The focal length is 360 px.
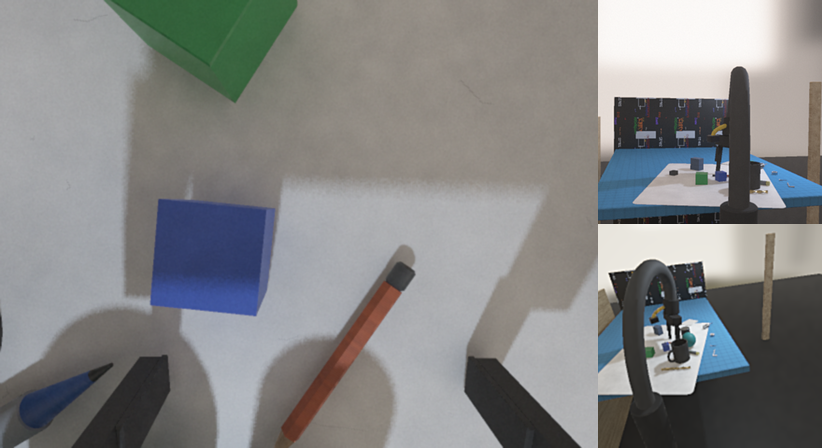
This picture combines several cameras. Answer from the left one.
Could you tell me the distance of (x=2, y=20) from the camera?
0.124m

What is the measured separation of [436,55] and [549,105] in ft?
0.141

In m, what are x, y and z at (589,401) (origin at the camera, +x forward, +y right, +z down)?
(0.129, 0.105, 0.065)

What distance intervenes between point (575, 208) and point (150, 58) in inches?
6.21

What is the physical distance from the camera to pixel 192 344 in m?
0.130

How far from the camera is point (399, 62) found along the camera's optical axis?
123 mm

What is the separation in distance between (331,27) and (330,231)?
70mm

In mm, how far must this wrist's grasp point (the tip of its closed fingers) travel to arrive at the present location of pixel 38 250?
110

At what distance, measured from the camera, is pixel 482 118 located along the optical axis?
0.124 metres

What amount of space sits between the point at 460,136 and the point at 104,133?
125 millimetres

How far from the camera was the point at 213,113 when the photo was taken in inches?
4.93

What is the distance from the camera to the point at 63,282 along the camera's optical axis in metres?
0.129

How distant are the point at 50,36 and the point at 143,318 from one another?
0.105 m

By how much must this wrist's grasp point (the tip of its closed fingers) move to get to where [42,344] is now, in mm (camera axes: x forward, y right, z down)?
(4, -101, -9)

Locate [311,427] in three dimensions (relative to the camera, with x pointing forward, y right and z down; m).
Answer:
(0.131, 0.005, 0.075)

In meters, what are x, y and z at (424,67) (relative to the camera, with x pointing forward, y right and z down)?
(0.123, 0.043, -0.054)

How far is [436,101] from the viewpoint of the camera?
0.124 meters

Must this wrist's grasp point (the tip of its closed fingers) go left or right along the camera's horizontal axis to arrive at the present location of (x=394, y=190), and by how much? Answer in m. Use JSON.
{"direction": "right", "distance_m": 0.027}

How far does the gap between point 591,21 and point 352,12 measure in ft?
0.269

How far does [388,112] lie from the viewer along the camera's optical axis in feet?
0.408

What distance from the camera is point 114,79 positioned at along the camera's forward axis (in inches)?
4.92
